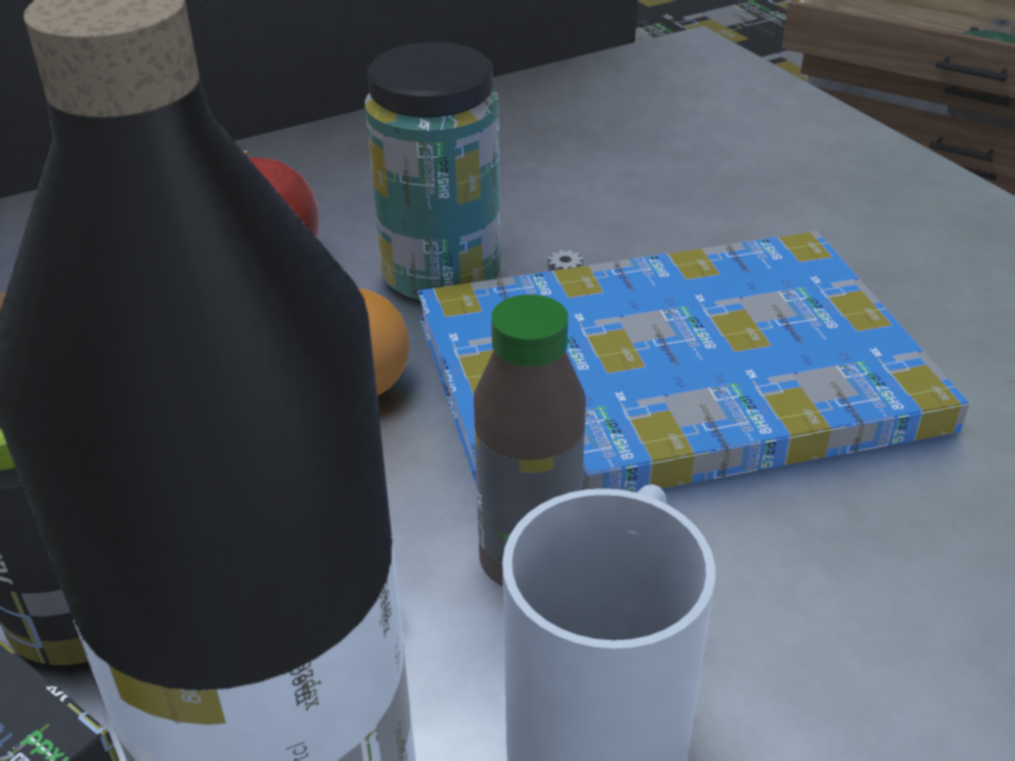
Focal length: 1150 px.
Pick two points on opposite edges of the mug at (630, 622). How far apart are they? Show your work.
Physical size ≈ 6.7 cm
Edge pixels: (504, 622), (708, 622)
Size in the image = 708 − 504 = 204 px
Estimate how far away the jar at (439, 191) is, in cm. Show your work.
Physical size ≈ 13.6 cm
Edge pixels: (426, 43), (448, 286)
Size in the image = √((448 − 426)² + (286 − 43)²) = 244 px
Distance = focal length × physical size / size in the image = 1150 × 13.6 / 244 = 64.1 cm
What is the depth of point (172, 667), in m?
0.280
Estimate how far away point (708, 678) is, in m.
0.473
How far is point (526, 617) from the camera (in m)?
0.366
